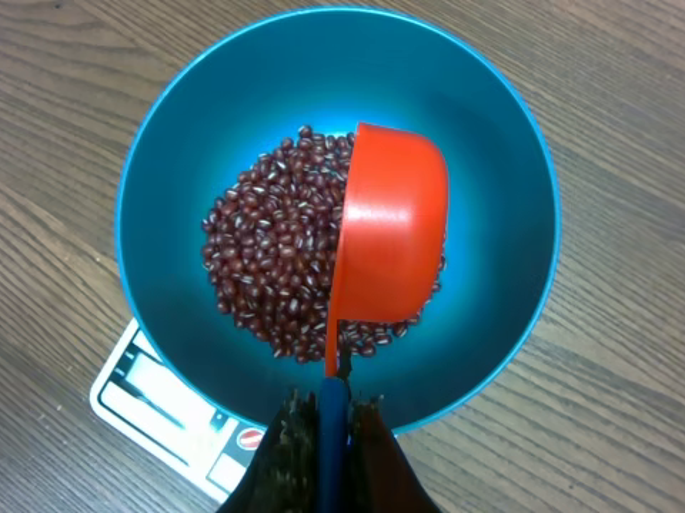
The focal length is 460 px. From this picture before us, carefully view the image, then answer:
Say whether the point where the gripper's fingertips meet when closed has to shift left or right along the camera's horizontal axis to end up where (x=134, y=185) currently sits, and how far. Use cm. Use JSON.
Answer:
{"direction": "left", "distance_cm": 8.1}

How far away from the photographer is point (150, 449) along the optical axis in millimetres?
248

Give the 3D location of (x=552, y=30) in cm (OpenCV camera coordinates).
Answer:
(13.4, -14.5, 29.2)

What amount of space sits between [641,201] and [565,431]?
0.14 meters

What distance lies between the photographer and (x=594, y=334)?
264 millimetres

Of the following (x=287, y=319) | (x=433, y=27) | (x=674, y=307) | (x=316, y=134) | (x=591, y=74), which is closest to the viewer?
(x=433, y=27)

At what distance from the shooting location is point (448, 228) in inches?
9.13

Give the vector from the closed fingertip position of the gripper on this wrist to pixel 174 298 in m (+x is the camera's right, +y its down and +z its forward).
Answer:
(-0.071, -0.017, 0.101)

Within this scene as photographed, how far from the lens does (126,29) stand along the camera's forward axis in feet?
0.98

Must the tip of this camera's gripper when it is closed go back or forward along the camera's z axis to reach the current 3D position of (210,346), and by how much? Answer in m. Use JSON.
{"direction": "forward", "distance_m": 0.099}

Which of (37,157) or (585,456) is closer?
(585,456)

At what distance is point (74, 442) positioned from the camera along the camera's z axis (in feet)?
0.86

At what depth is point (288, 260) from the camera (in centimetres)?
21.9

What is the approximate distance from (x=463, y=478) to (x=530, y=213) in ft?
0.52

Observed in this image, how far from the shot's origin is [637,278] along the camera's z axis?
268mm

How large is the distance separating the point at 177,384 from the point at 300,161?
0.14 m

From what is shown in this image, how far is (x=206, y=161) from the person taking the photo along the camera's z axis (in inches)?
8.62

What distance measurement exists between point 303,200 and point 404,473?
176 mm

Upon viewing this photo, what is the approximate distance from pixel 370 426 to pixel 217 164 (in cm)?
17.8

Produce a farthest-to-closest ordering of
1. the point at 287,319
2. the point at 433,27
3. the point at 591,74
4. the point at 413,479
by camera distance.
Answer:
the point at 591,74
the point at 287,319
the point at 433,27
the point at 413,479

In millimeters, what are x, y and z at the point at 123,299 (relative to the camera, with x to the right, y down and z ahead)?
(-130, 26, 274)

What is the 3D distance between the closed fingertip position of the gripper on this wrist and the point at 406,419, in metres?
0.08

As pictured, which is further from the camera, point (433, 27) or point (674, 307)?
point (674, 307)

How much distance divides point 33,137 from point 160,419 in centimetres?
19.4

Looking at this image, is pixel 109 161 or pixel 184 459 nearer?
pixel 184 459

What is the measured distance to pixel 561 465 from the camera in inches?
10.00

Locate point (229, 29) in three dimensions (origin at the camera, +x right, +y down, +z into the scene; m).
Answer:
(-0.073, -0.147, 0.298)
